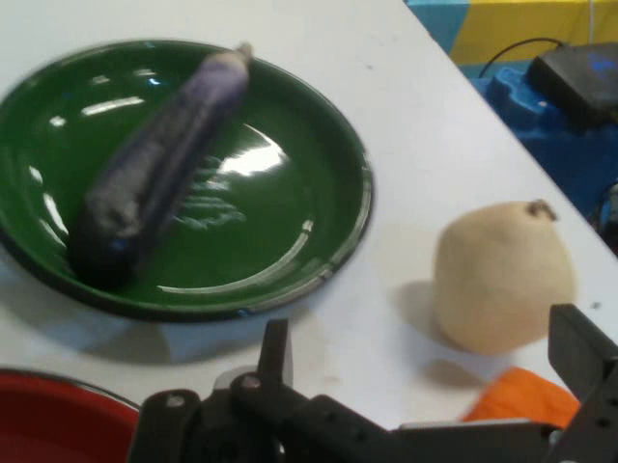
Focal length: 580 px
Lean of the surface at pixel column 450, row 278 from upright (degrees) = 2°
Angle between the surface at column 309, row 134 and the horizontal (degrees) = 50°
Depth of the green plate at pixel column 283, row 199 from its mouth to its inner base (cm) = 3 centimeters
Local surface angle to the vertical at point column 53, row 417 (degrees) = 40°
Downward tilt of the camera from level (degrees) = 48°
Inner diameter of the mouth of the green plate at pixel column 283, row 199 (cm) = 21 centimeters
